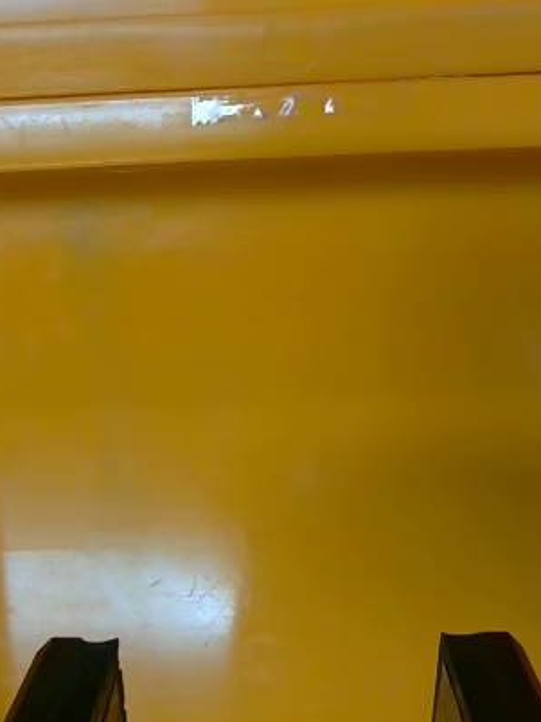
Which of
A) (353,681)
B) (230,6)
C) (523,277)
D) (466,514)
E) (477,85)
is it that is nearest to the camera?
(477,85)

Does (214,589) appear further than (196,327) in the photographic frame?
Yes

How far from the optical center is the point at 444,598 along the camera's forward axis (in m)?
0.262

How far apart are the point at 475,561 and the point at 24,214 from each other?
0.196 metres

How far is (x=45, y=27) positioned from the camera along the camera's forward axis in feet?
0.496

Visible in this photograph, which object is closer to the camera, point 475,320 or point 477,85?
point 477,85

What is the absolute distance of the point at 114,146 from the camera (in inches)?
6.12

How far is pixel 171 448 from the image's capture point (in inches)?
9.70

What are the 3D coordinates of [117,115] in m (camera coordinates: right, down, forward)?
(-0.034, -0.054, 0.153)

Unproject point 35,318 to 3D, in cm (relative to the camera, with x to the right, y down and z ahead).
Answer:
(-7.7, -1.4, 23.4)

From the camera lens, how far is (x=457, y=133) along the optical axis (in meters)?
0.150

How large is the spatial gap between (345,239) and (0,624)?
0.194 m

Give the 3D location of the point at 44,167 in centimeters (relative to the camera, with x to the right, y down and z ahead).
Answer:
(-5.1, -4.4, 15.8)

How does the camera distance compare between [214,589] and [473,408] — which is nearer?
[473,408]

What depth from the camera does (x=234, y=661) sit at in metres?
0.274

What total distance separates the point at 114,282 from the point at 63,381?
3.9 centimetres

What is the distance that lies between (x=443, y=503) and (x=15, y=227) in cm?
17.1

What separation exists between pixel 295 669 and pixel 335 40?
225mm

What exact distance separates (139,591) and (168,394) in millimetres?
80

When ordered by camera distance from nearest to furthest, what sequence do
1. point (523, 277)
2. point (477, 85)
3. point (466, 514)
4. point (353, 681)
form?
1. point (477, 85)
2. point (523, 277)
3. point (466, 514)
4. point (353, 681)

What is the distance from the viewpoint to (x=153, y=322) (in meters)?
0.232

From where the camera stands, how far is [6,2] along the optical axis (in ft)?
0.671

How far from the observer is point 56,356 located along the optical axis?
23.8 cm
